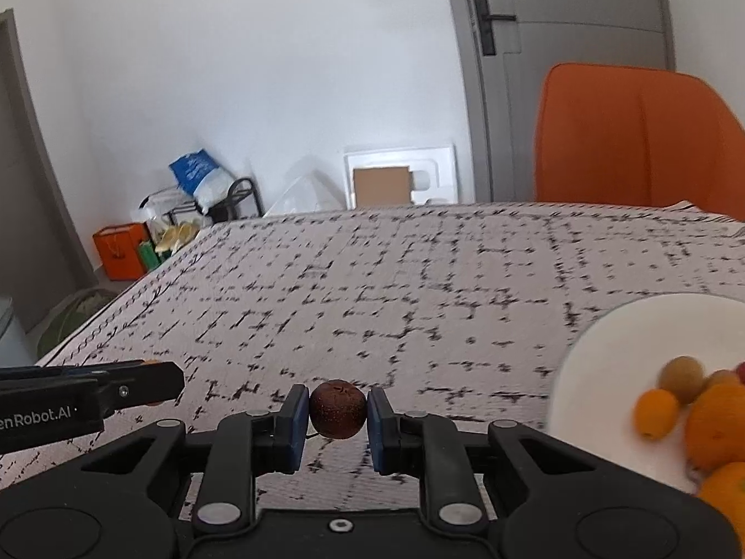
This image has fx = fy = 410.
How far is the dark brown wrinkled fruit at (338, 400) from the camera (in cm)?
13.0
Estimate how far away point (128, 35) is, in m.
1.625
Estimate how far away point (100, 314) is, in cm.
39.5
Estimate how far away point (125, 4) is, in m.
1.520
